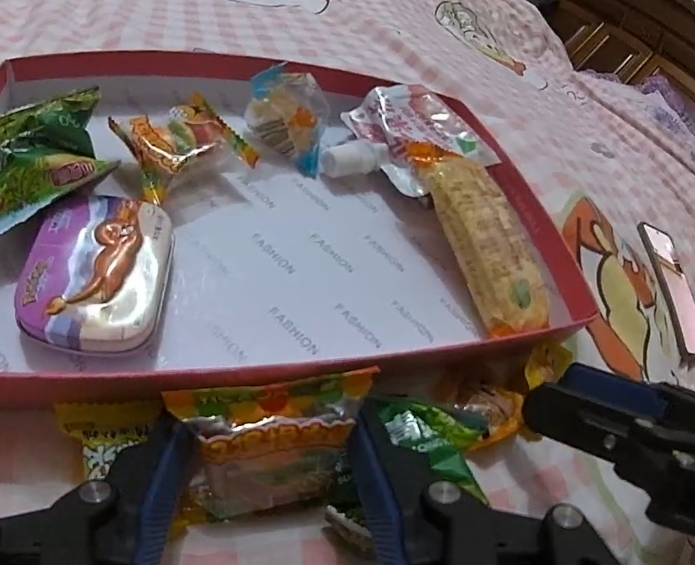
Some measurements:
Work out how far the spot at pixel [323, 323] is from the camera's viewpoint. around 158 millimetres
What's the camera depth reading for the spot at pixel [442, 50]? around 594 millimetres
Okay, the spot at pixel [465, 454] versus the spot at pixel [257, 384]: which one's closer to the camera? the spot at pixel [257, 384]
